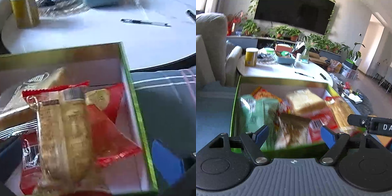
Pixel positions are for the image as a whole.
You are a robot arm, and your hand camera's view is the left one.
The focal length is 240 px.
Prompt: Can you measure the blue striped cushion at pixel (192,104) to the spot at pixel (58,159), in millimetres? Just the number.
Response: 200

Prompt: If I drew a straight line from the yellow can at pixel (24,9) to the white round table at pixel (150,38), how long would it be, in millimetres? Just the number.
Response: 394

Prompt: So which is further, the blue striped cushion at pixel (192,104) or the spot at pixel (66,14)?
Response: spot at pixel (66,14)

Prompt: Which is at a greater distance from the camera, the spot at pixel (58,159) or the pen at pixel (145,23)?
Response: pen at pixel (145,23)

